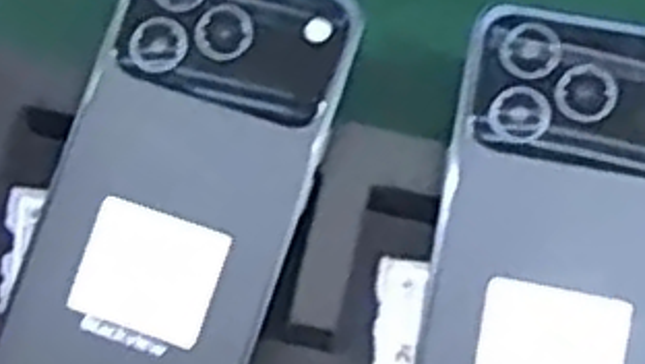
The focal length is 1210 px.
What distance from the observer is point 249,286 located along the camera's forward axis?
1.203 ft

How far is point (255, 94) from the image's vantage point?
0.38 m

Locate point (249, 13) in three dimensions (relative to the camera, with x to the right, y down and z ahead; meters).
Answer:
(-0.023, -0.053, 0.378)

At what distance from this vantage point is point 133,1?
1.241ft

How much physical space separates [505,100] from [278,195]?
2.96 inches

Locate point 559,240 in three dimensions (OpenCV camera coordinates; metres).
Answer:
(0.070, 0.018, 0.370)

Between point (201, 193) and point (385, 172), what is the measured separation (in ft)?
0.19

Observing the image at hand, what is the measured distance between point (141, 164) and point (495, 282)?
11.3 cm

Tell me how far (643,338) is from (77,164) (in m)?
0.18

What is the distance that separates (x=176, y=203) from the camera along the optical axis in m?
0.37

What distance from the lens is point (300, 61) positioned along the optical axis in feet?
1.24

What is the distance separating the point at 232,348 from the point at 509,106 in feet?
0.37

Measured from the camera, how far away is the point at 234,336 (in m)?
0.36

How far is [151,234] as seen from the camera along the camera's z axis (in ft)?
1.20

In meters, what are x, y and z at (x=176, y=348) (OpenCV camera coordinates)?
(-0.044, 0.051, 0.363)

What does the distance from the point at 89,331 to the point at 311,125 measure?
0.09 m

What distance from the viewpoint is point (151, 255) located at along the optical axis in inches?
14.39

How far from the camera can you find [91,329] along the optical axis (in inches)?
14.24
